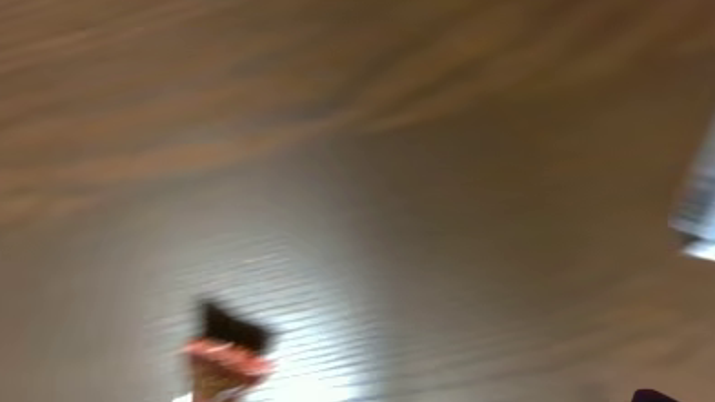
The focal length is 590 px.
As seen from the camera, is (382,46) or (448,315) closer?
(382,46)

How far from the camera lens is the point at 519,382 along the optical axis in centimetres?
36.0

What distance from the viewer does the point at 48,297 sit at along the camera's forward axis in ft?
1.10

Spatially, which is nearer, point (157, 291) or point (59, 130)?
point (59, 130)

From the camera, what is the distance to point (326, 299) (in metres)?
0.34

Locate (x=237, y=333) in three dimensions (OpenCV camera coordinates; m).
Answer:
(-0.072, 0.080, 0.346)

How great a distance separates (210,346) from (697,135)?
11.43 inches

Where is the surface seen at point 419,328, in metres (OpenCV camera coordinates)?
(0.036, 0.075, 0.349)

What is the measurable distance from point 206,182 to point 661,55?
0.24 m

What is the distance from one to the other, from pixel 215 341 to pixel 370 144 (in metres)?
0.15

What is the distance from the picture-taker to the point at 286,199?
326 mm

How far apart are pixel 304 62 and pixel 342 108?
0.100ft

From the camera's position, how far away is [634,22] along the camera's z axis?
0.31 meters

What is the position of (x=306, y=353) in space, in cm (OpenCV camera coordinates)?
(-3.1, 9.2, 35.1)

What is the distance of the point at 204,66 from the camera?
307 millimetres

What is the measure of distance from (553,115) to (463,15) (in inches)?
2.79

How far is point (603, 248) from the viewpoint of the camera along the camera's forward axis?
0.34 meters

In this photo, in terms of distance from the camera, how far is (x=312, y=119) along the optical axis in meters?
0.32

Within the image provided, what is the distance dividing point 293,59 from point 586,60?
0.491 ft

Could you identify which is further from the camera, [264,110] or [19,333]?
[19,333]

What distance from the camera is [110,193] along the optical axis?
1.056 ft
